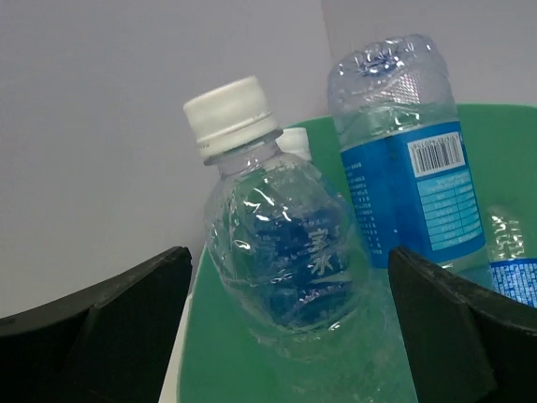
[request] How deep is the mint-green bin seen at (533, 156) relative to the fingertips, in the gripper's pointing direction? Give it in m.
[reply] 0.066
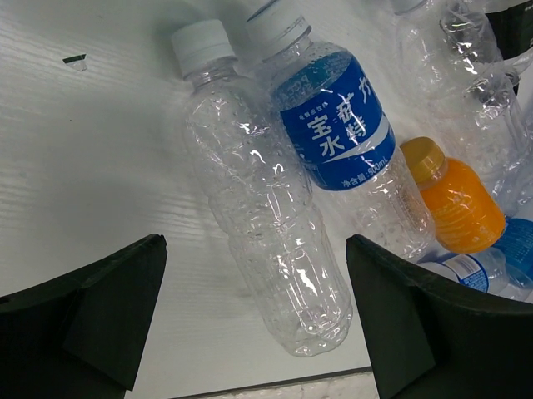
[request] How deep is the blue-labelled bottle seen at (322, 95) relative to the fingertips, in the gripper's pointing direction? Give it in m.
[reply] 0.072
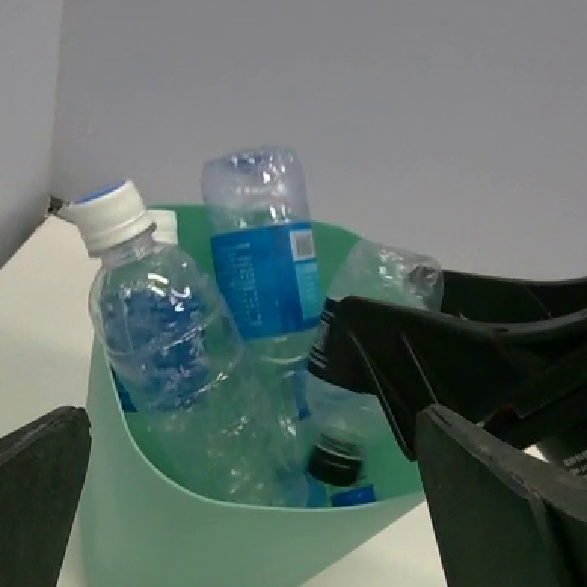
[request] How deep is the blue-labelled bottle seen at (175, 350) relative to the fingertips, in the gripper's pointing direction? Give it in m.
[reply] 0.104
